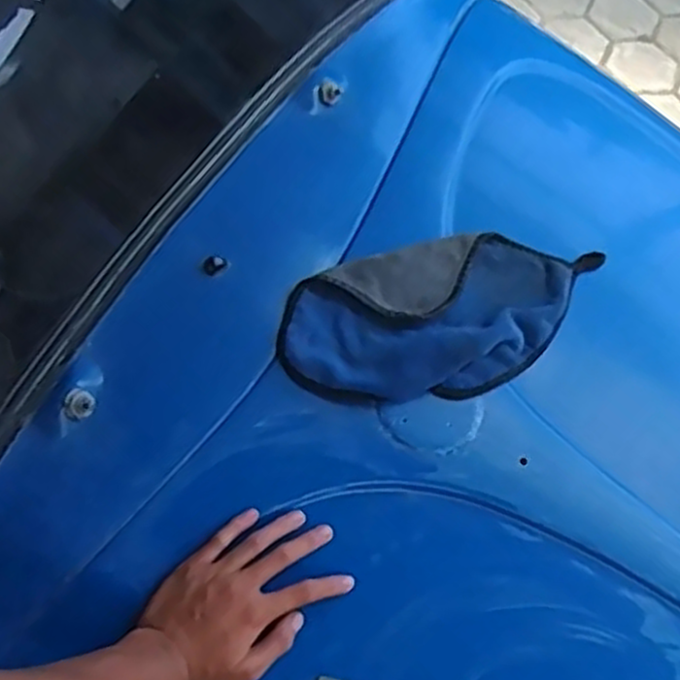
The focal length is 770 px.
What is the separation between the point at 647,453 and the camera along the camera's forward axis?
0.715 metres

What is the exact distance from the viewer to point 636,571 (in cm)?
65.8

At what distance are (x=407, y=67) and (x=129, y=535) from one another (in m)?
0.559

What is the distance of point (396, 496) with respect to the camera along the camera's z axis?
645mm

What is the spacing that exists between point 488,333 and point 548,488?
14.3cm

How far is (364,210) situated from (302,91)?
13.8cm

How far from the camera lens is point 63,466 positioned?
61.1 cm

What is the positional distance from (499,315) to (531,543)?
7.88 inches

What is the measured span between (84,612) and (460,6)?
2.519ft

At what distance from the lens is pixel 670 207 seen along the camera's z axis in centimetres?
91.9

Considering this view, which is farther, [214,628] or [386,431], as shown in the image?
[386,431]

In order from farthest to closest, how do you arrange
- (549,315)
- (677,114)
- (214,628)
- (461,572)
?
1. (677,114)
2. (549,315)
3. (461,572)
4. (214,628)

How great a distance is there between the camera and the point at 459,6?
91.9 centimetres

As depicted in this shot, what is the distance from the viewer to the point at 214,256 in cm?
68.2

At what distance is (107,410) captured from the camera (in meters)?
0.635

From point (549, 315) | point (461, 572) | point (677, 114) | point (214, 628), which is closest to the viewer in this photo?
point (214, 628)

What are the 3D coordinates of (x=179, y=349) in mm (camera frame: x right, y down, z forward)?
(-139, 8, 660)

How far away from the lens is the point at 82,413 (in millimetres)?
617

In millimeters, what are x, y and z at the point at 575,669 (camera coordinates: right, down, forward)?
(193, 270, 629)

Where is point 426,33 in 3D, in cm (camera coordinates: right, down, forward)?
(9.6, -33.9, 87.3)

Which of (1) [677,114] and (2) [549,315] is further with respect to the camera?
(1) [677,114]

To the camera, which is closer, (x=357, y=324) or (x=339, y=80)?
(x=357, y=324)

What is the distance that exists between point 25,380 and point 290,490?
23.6 cm
